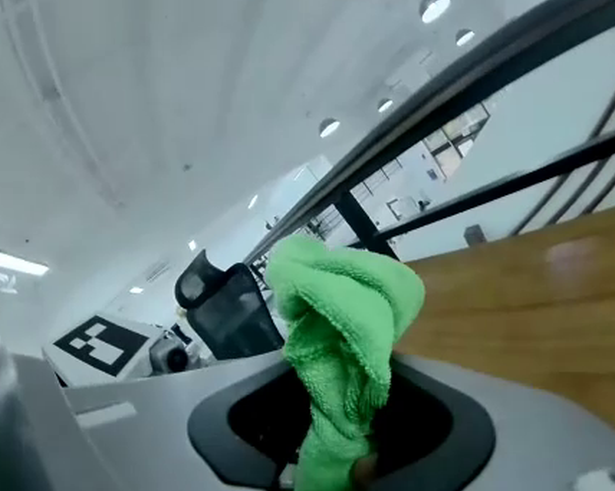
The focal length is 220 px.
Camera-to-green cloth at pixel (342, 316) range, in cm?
6.6 cm
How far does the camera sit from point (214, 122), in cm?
354.1 cm
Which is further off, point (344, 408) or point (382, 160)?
point (382, 160)
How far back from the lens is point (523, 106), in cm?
86.4 cm
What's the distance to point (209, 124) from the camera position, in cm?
348.9 cm
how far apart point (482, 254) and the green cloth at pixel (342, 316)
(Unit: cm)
35.5 cm
